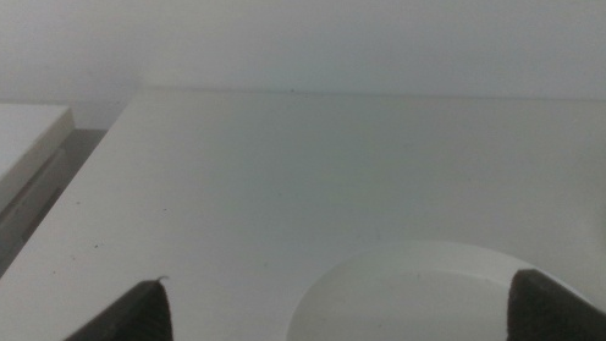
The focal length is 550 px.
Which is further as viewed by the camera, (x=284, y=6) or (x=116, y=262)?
(x=284, y=6)

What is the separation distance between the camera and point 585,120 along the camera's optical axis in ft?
1.860

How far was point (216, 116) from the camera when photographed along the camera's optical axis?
1.864 feet

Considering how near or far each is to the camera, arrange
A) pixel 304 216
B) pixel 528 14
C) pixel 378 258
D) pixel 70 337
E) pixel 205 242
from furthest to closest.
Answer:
1. pixel 528 14
2. pixel 304 216
3. pixel 205 242
4. pixel 378 258
5. pixel 70 337

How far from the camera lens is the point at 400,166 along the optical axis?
48.4 cm

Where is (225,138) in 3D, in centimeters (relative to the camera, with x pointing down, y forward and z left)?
(-3.0, 52.6, 7.3)

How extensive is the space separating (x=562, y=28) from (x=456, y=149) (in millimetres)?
186

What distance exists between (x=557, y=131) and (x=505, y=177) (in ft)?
0.390

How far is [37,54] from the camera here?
0.613 metres

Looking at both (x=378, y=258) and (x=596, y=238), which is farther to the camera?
(x=596, y=238)

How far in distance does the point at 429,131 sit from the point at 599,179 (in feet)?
0.511

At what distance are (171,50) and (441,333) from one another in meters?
0.422

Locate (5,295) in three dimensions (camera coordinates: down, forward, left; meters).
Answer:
(0.077, 0.350, 0.184)

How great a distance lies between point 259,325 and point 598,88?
1.568 ft

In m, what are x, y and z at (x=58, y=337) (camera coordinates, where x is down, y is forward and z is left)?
(0.095, 0.320, 0.139)

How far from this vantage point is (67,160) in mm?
570

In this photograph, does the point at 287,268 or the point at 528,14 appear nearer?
the point at 287,268

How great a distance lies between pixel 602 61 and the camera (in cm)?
58.2

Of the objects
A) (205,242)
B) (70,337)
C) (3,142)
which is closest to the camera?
(70,337)

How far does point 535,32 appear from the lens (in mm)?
570

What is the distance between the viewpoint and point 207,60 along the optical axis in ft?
1.987

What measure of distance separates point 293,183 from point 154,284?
34.4cm

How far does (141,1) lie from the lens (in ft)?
1.893
